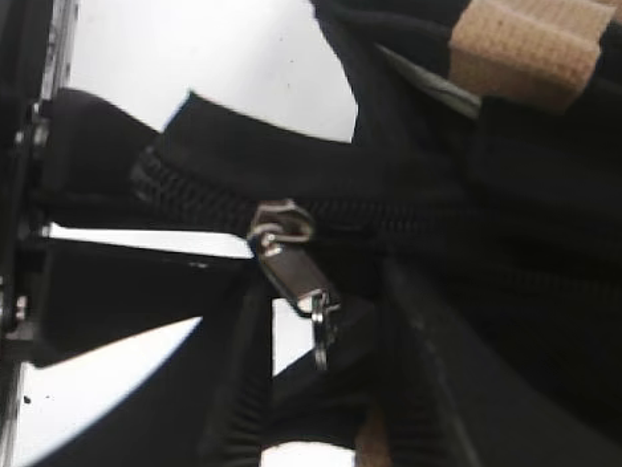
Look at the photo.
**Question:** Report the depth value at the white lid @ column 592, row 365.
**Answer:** not in this picture

**Question:** Distance of the surface at column 300, row 43 from camera < 0.68 m? Return a boolean.
**Answer:** true

**Question:** How far do you reckon the zipper @ column 212, row 194 is from the surface at column 476, row 414?
**Answer:** 0.059 m

